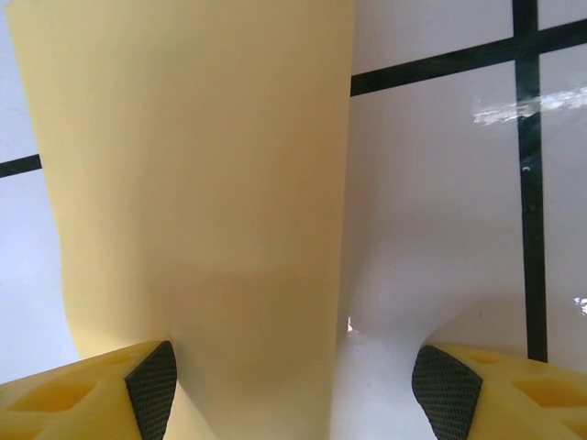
Query: Where along the depth axis is point (407, 194), counting from the camera?
Result: About 3.0 in.
Query: Find the real distance, not the image one, between point (62, 141) and point (407, 194).
Result: About 3.5 in.
Query: Depth to point (175, 211), please.
Result: About 3.6 in.
Query: need distance point (399, 332) to point (175, 211)
Result: About 2.5 in.
Query: How much distance separates the camera from point (62, 141)?
Result: About 3.7 in.
Query: Estimate depth: point (498, 369).
Result: About 2.7 in.
